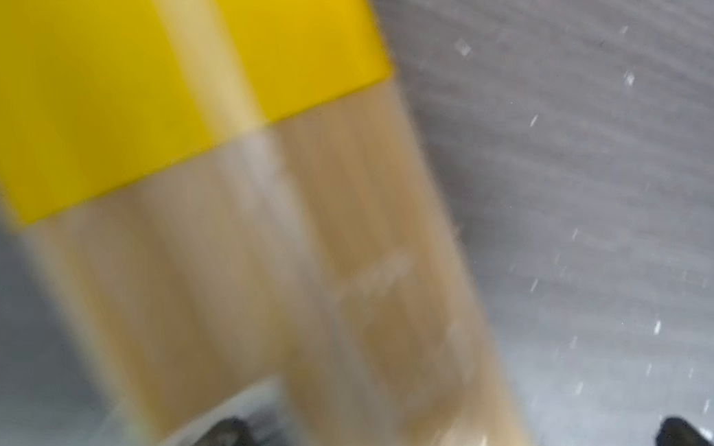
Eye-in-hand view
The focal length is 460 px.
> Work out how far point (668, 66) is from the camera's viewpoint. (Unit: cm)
14.1 cm
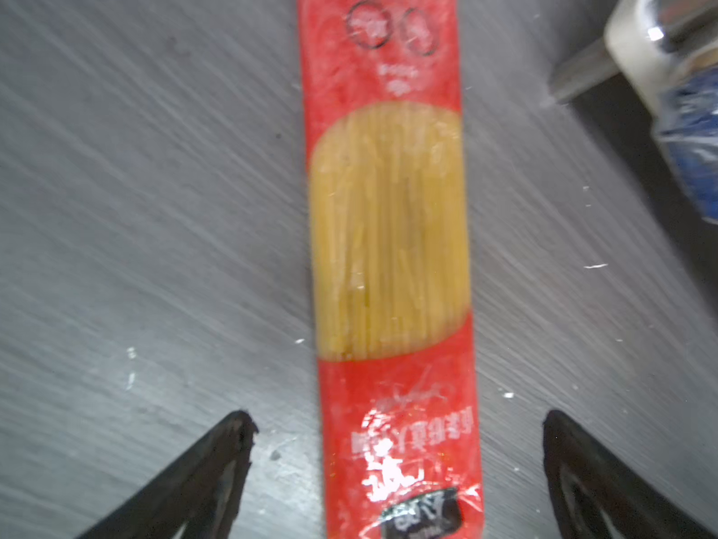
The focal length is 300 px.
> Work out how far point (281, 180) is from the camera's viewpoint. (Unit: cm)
15.2 cm
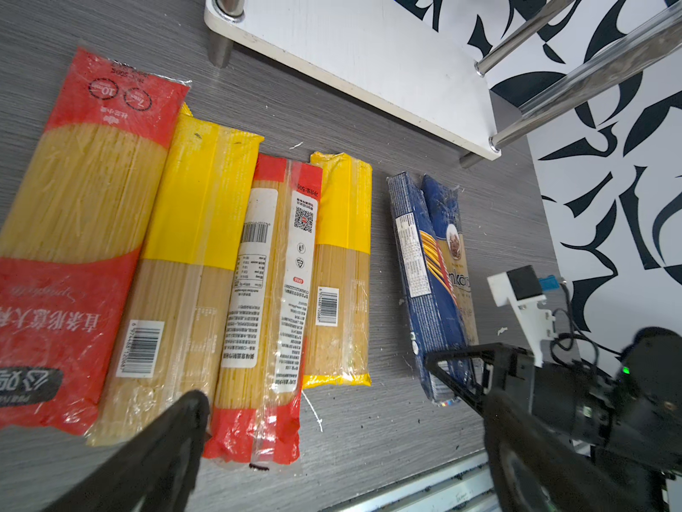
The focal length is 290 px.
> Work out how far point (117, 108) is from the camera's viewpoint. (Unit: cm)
23.8 cm
